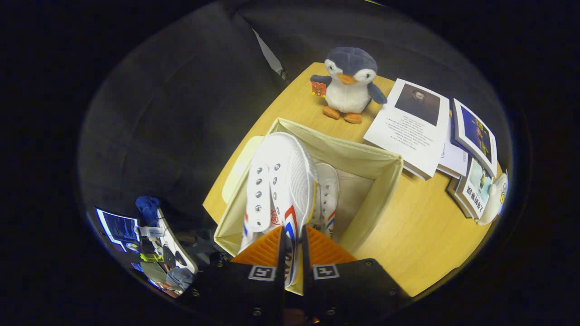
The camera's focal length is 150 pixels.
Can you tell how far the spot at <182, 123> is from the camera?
57.2 cm.
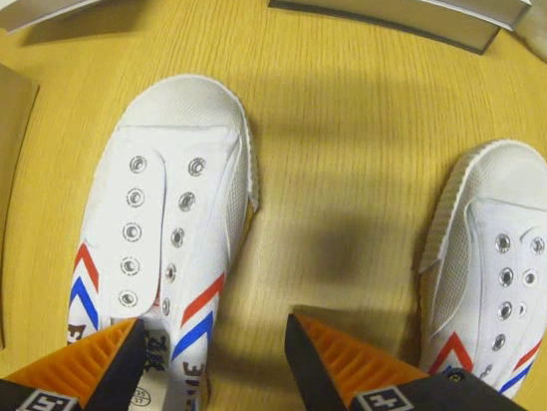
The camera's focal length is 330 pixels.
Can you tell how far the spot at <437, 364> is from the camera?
11.9 cm.
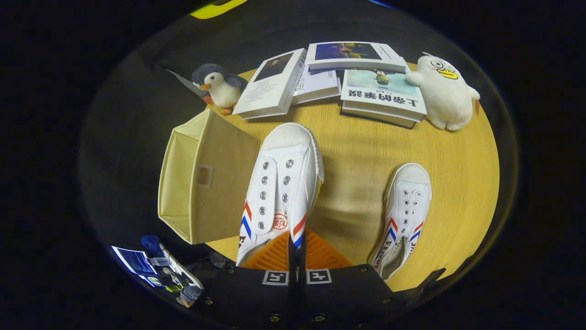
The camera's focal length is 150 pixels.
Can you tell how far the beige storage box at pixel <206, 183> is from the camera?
22.5 cm.
